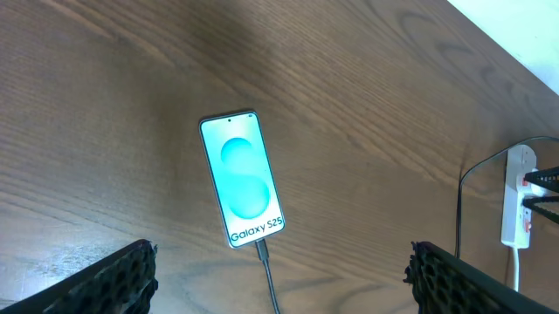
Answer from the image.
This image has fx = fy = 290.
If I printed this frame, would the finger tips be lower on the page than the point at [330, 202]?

Yes

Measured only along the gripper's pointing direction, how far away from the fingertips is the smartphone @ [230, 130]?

22.9 centimetres

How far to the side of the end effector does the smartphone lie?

Left by 5.8 centimetres

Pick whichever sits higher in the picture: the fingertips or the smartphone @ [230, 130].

The smartphone @ [230, 130]

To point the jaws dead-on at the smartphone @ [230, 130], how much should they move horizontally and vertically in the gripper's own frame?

Left by 5.8 centimetres, then down by 4.1 centimetres

